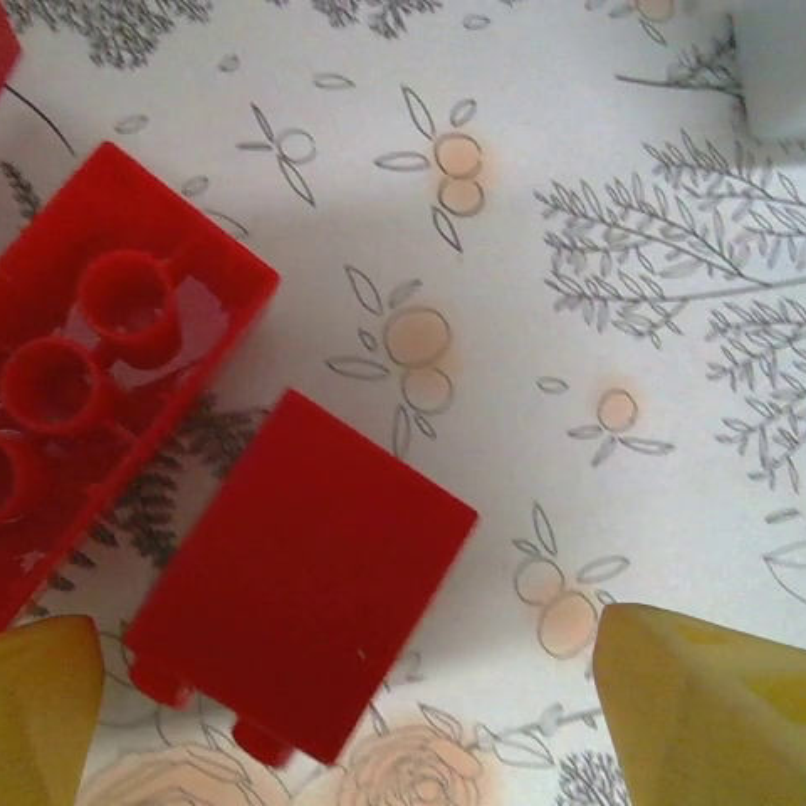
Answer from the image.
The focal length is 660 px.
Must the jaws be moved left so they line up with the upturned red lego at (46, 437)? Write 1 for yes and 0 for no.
1
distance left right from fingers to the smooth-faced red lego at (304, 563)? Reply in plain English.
The left/right displacement of the smooth-faced red lego at (304, 563) relative to the tool tip is 0.006 metres left.
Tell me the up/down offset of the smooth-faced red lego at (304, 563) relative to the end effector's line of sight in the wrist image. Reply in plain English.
Relative to where the jaws point in the wrist view, the smooth-faced red lego at (304, 563) is 0.016 metres up.
